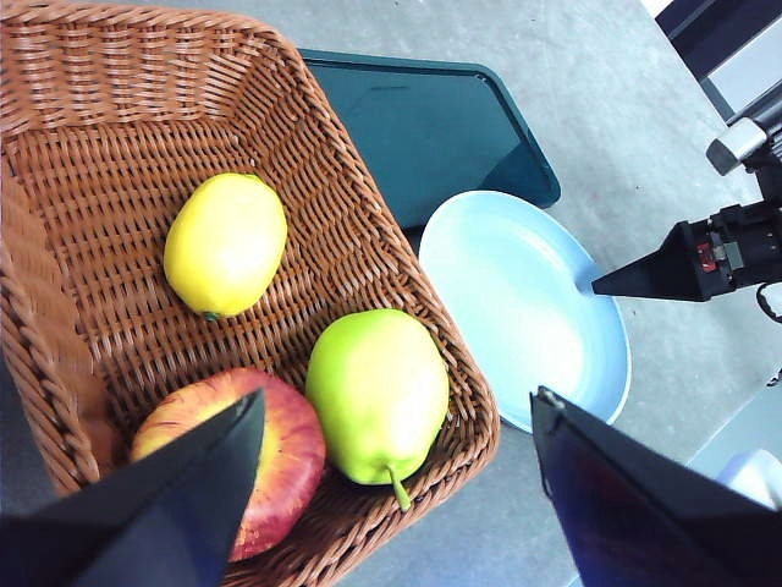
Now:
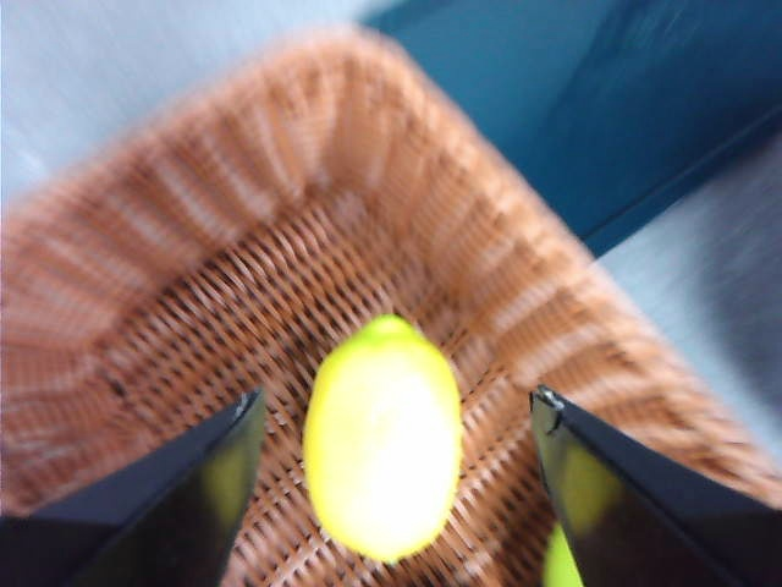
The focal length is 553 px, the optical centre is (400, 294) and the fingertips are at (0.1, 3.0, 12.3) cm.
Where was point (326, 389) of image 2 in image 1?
[201, 195]
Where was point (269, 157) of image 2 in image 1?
[189, 72]
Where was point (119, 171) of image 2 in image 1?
[89, 16]
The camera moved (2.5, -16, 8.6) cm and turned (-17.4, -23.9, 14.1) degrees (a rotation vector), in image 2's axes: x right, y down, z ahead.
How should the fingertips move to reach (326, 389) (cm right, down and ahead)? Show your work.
Same point in image 1: (201, 195)
Lens distortion: small
With the camera's turn undone = (201, 195) rotated by (17.4, 23.9, -14.1) degrees = (393, 46)
Parallax in y = 46 - 389 = -343 px
Pixels from centre = 46 - 294 = -248 px
Depth = (focal length · move down - pixels from centre · move ahead) / parallax = (553 · (-16) - (-248) · 8.6) / (-343) = (-8848 - (-2132.8)) / (-343) = -6715.2 / (-343) = 19.6 cm
Right of the camera = (x - centre x) · depth / focal length = (326 - 400) · 19.6 / 553 = -2.6 cm
Down from the camera = (y - centre y) · depth / focal length = (389 - 294) · 19.6 / 553 = 3.4 cm
Offset = (right, down, depth) - fingertips = (-2.6, 3.4, 19.6) - (0.1, 3.0, 12.3) = (-2.7, 0.4, 7.3) cm
If I closed now, would that point be between the fingertips? no
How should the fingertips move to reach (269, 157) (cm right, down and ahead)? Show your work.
Same point in image 1: (189, 72)
Lens distortion: small
With the camera's turn undone = (189, 72) rotated by (17.4, 23.9, -14.1) degrees = (342, -85)
Parallax in y = -85 - 157 = -242 px
Pixels from centre = -85 - 294 = -379 px
Depth = (focal length · move down - pixels from centre · move ahead) / parallax = (553 · (-16) - (-379) · 8.6) / (-242) = (-8848 - (-3259.4)) / (-242) = -5588.6 / (-242) = 23.1 cm
Right of the camera = (x - centre x) · depth / focal length = (269 - 400) · 23.1 / 553 = -5.5 cm
Down from the camera = (y - centre y) · depth / focal length = (157 - 294) · 23.1 / 553 = -5.7 cm
Offset = (right, down, depth) - fingertips = (-5.5, -5.7, 23.1) - (0.1, 3.0, 12.3) = (-5.6, -8.7, 10.8) cm
If I closed now, would that point be between the fingertips? no
